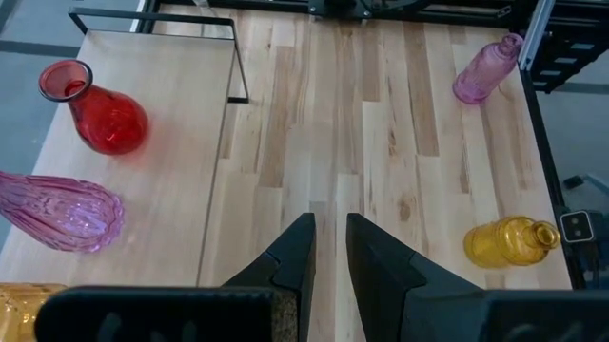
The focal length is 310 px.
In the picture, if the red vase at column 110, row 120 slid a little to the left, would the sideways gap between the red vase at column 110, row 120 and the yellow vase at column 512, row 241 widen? Yes
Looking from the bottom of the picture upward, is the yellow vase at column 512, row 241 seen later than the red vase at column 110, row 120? No
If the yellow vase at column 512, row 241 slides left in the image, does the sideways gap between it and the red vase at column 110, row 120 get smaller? Yes
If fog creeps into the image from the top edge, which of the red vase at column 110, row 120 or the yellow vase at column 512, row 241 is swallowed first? The red vase
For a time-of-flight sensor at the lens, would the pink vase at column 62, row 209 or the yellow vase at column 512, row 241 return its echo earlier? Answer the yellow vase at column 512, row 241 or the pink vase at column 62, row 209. The pink vase
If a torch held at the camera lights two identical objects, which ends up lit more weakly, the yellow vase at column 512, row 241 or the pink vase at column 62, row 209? The yellow vase
